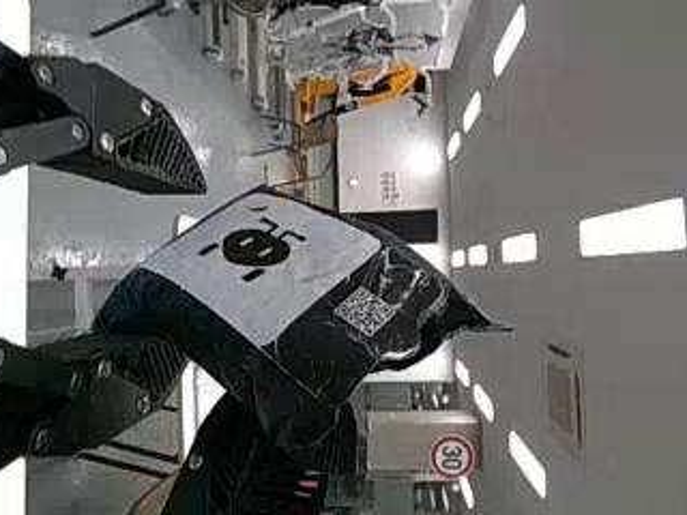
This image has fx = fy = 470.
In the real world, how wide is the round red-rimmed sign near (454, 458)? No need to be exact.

I'd estimate 45 centimeters.

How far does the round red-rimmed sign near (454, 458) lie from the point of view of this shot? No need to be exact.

468 centimeters or so.

